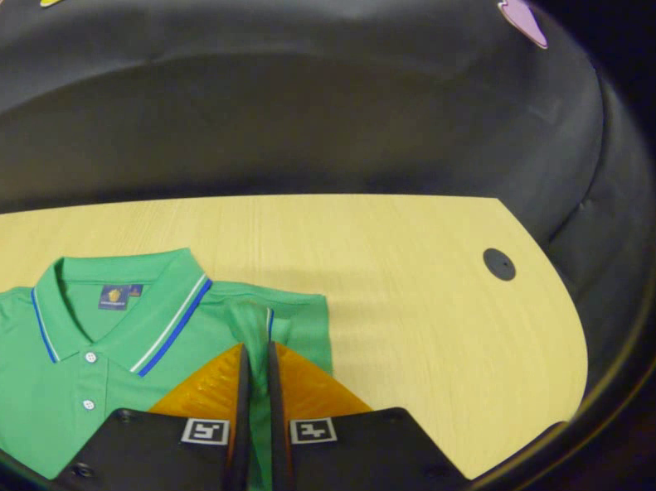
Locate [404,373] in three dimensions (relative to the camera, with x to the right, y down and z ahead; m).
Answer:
(0.064, 0.108, 0.175)

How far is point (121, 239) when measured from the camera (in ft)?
0.70

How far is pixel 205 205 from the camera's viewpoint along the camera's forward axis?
0.896 ft

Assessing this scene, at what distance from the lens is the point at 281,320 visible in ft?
0.60

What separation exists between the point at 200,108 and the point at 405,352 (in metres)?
0.30

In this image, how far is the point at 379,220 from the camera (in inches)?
11.90

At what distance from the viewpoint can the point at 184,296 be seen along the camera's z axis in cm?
17.8

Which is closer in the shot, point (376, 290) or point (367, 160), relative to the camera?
point (376, 290)

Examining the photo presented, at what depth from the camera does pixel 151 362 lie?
138 millimetres

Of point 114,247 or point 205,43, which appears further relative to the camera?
point 114,247

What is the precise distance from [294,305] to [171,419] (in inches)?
5.84

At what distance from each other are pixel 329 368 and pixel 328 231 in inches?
6.12

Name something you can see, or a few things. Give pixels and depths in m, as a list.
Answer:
- wooden table (415, 324): 0.210 m
- green polo shirt (91, 377): 0.110 m

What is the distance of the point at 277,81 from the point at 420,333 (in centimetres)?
28.3

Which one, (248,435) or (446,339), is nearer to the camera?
(248,435)

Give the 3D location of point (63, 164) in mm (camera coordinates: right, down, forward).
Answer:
(-304, -114, 181)

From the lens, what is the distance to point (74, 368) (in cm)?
10.8

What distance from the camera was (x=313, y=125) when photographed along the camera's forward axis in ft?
0.84
